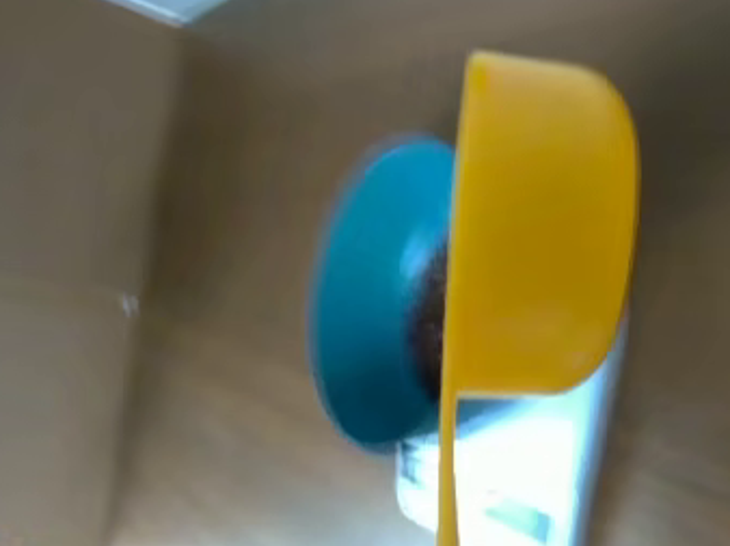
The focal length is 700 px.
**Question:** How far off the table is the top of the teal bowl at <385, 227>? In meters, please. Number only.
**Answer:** 0.099

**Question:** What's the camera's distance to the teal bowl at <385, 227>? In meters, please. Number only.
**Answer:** 0.438

